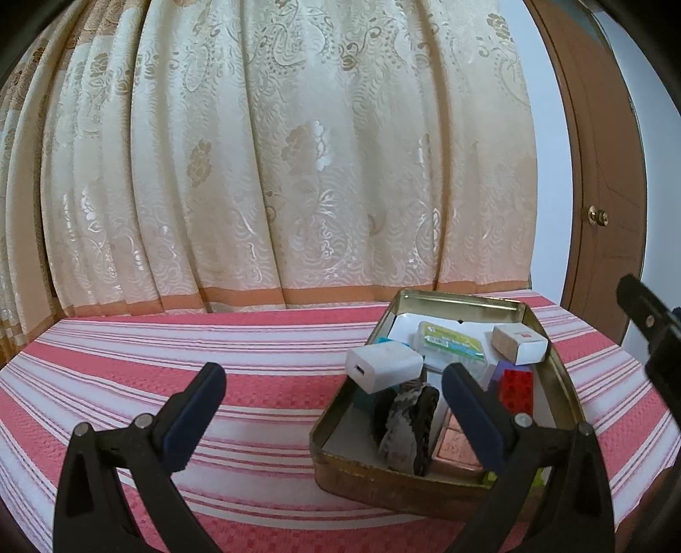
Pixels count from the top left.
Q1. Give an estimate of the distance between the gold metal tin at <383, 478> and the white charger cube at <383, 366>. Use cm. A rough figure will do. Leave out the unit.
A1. 8

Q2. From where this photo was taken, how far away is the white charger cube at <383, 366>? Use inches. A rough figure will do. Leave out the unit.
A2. 7

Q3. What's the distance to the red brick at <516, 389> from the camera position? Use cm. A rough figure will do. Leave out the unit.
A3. 17

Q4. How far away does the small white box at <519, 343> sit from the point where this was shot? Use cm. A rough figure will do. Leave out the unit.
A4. 21

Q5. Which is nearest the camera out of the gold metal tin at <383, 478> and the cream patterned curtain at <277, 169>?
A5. gold metal tin

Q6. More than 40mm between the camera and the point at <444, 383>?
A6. yes

